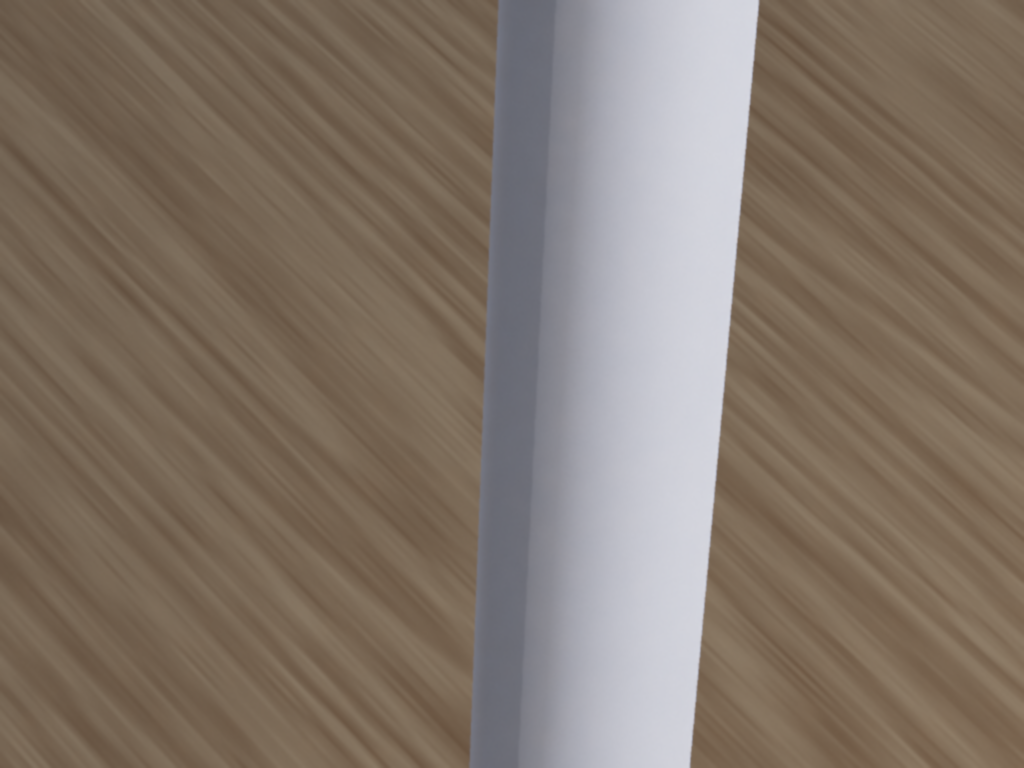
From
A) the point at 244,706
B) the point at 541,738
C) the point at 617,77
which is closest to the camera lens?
the point at 617,77

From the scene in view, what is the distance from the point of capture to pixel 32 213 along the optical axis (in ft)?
4.859

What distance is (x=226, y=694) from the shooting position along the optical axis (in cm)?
134.8

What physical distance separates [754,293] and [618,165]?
70.8 centimetres

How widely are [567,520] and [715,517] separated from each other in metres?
0.582

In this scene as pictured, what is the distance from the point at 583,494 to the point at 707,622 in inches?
22.13

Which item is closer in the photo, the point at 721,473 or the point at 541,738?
the point at 541,738

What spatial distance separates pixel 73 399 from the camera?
142.6 centimetres

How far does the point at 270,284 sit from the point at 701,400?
66.6 centimetres

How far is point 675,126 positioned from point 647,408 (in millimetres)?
67

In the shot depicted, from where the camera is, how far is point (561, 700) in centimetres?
85.1

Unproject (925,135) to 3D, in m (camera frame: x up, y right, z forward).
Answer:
(0.087, 0.144, 1.510)

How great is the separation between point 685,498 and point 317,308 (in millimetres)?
643

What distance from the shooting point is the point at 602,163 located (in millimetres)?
755

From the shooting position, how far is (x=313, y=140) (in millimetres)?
1505

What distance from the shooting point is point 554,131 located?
0.755m

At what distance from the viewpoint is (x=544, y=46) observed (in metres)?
0.744

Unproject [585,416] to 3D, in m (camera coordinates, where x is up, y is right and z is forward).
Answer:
(-0.006, 0.014, 0.797)

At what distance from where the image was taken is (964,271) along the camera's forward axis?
4.816ft

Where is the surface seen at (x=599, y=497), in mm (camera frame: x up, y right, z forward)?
(-21, 16, 812)

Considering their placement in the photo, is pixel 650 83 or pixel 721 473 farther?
pixel 721 473

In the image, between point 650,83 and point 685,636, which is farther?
point 685,636

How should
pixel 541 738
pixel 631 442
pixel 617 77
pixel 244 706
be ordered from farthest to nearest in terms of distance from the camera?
1. pixel 244 706
2. pixel 541 738
3. pixel 631 442
4. pixel 617 77
